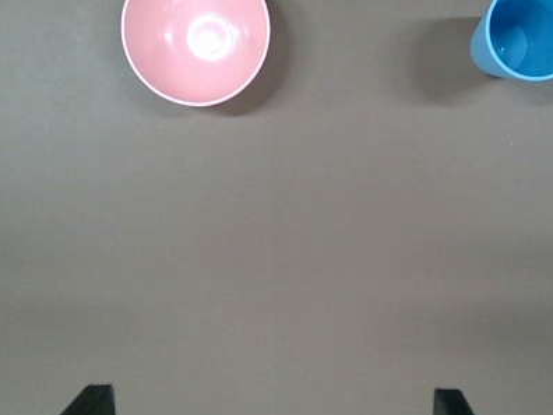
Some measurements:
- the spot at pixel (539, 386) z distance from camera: 0.551 m
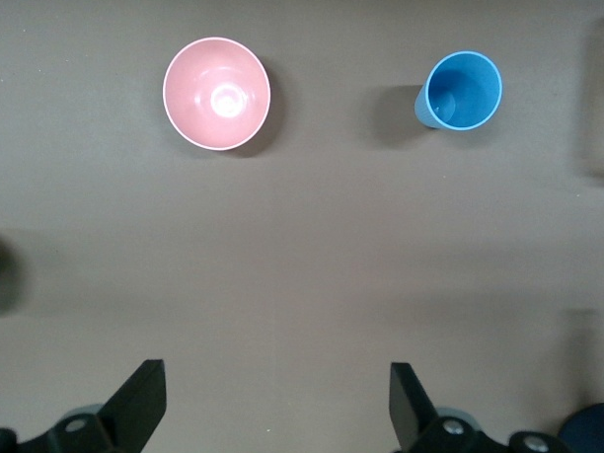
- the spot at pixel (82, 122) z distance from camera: 0.543 m
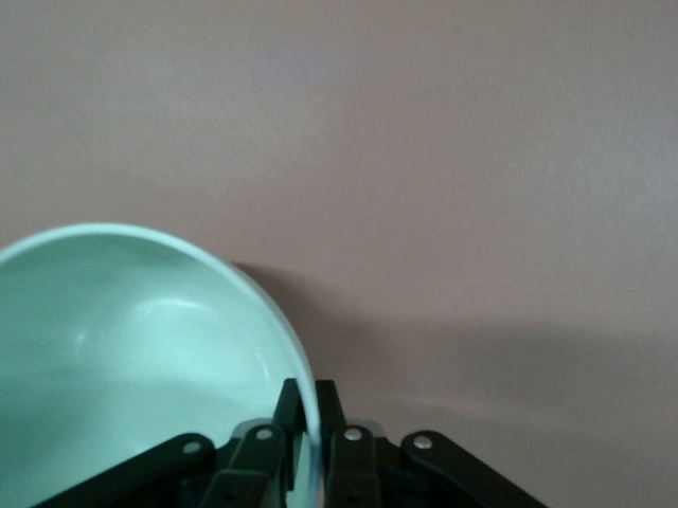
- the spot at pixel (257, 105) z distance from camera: 0.177 m
